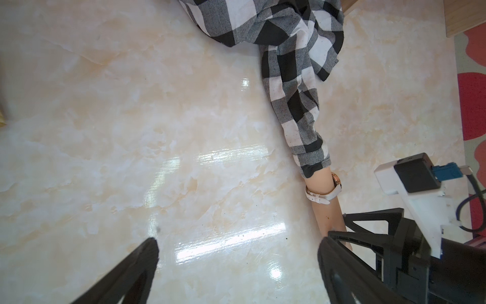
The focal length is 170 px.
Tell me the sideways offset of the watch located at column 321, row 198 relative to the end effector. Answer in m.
right 0.126 metres
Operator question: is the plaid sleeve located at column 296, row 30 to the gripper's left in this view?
no
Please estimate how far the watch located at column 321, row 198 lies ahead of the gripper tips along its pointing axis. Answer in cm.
14.2 centimetres
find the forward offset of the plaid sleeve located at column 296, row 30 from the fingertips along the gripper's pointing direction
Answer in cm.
23.8 centimetres
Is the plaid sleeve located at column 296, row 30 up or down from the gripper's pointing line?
up
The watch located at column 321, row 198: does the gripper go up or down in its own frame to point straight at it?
down
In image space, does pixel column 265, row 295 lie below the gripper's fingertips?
yes
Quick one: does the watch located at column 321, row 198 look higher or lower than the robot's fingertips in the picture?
higher
